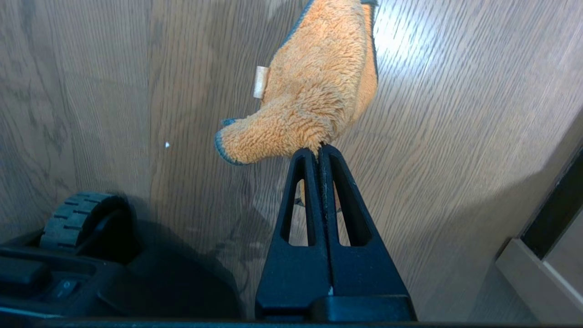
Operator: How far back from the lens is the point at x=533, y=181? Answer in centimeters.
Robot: about 44.5 centimeters
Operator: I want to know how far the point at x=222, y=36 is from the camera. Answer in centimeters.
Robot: about 39.7 centimeters
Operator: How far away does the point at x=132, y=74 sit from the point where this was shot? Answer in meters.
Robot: about 0.428 meters
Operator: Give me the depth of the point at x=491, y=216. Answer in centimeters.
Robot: about 47.4 centimeters
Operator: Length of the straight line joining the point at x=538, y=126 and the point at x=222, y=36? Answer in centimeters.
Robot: about 47.1 centimeters
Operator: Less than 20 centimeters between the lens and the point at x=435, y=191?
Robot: no
